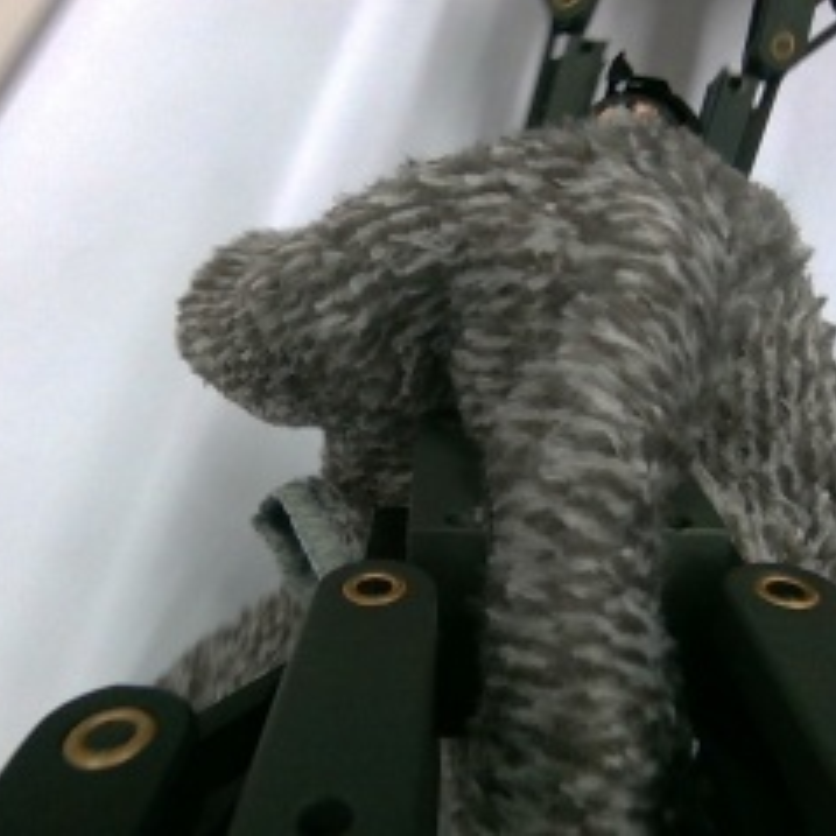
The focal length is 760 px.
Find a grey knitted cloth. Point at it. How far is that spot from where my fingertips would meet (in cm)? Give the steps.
Where the fingertips would meet: pixel (530, 466), depth ≈ 11.4 cm
Grey knitted cloth: pixel (554, 285), depth ≈ 8.3 cm
Forward = object depth - fingertip depth = 8.3 - 11.4 = -3.1 cm
Right of the fingertips ≈ 0.0 cm
Down from the fingertips ≈ -2.2 cm
Distance = sqrt(forward^2 + right^2 + down^2) = sqrt((-3.1)^2 + 0.0^2 + (-2.2)^2) = 3.8 cm
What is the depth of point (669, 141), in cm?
8.8
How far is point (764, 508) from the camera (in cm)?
9.3
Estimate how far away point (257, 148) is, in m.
0.226
